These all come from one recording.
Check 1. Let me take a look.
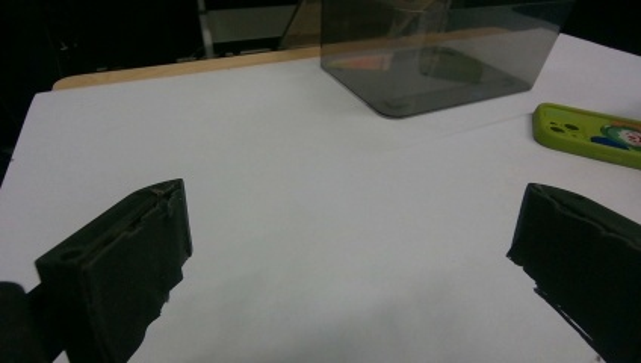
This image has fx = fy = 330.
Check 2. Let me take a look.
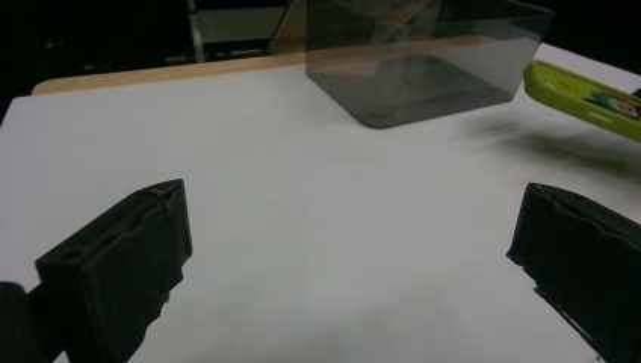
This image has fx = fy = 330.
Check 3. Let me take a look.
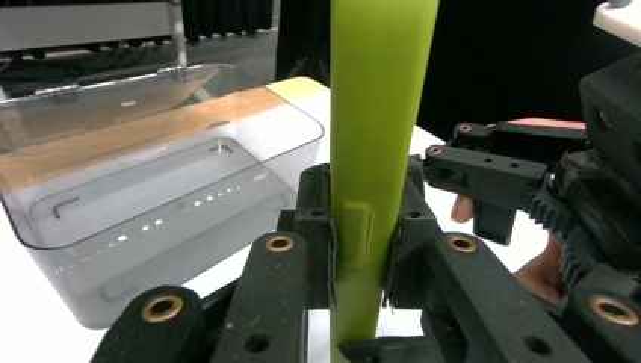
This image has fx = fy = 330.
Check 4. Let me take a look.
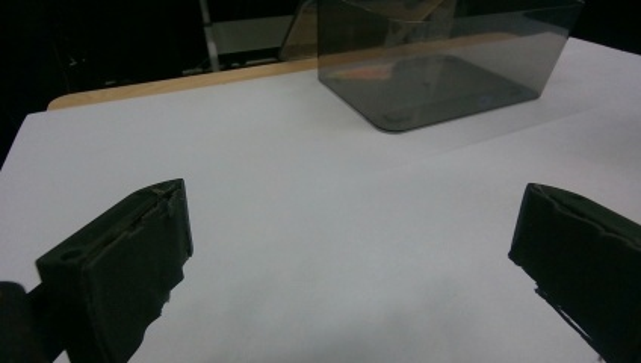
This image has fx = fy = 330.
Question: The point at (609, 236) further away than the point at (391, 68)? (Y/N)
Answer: N.

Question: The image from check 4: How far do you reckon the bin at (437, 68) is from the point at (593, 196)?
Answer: Approx. 0.153 m.

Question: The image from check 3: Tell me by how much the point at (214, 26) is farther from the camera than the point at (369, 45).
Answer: Approx. 2.020 m.

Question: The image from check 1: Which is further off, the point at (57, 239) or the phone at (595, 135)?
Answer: The phone at (595, 135).

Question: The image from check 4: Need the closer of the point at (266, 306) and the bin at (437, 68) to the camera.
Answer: The point at (266, 306).

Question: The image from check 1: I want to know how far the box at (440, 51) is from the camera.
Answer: Approx. 0.291 m.

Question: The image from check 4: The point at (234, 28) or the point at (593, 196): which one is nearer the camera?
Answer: The point at (593, 196).

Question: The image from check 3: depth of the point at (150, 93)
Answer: Approx. 0.336 m.

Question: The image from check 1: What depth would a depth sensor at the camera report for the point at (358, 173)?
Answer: Approx. 0.255 m.

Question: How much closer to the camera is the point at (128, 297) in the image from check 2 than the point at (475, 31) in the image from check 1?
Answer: 0.231 m.

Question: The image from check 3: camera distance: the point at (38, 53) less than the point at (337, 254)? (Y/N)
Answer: N.

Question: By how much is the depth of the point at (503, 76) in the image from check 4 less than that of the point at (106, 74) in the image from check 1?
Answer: 0.103 m.

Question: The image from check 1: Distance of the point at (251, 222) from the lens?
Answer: Approx. 0.213 m.

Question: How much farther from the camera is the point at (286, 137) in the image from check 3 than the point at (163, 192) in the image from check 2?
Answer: 0.278 m.

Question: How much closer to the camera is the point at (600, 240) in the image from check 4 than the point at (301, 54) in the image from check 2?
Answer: 0.428 m.

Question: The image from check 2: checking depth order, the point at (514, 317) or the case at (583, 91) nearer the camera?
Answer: The point at (514, 317).

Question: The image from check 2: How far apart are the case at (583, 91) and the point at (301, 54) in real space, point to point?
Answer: Approx. 0.347 m.

